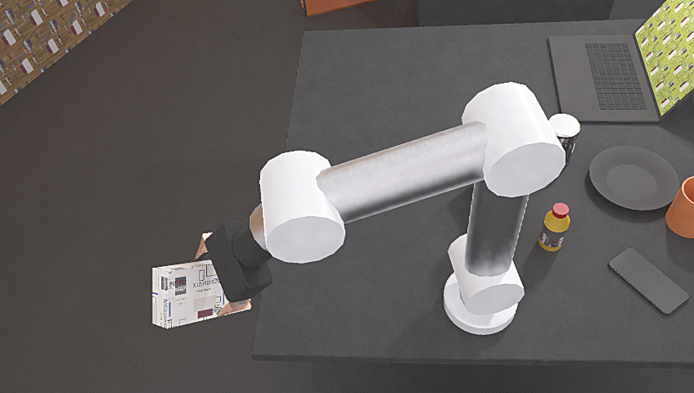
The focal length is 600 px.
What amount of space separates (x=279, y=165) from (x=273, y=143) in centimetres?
170.9

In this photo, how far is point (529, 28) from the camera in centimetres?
175.2

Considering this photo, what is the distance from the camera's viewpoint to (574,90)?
1.558 m

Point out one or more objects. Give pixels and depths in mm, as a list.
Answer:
- plate (634, 178): 1375 mm
- bottle (555, 228): 1215 mm
- phone (648, 281): 1206 mm
- laptop (628, 70): 1589 mm

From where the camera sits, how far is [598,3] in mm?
2521

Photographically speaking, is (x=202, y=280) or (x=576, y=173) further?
(x=576, y=173)

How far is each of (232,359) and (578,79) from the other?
1.333 m

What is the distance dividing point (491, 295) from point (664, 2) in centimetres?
103.5

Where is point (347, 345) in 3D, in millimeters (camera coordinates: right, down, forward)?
(1, 293, 1183)

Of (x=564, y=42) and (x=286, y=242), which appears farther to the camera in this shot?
(x=564, y=42)

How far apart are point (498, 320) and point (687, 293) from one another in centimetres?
38.3

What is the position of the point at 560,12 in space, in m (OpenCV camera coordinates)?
(0.910, -0.784, 2.565)

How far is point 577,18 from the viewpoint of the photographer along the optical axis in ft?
8.473

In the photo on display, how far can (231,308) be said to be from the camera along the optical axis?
941 mm

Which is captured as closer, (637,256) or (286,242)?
(286,242)

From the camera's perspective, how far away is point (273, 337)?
1.206 meters

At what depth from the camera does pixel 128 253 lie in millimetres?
2239

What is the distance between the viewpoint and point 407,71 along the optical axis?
5.501 feet
